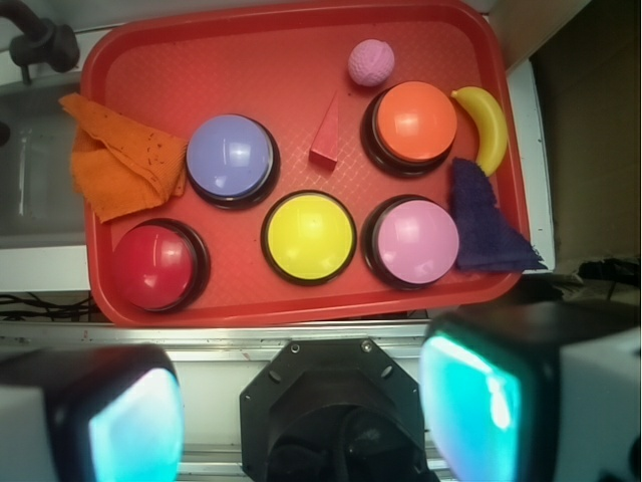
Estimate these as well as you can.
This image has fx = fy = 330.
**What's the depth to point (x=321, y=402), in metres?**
0.208 m.

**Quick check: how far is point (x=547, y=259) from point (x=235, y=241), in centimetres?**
31.2 cm.

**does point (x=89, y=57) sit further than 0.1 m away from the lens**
Yes.

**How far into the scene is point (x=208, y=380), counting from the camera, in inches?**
11.7 in.

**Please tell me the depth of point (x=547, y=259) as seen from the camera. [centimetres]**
32.2 cm.

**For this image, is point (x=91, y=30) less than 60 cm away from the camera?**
Yes.

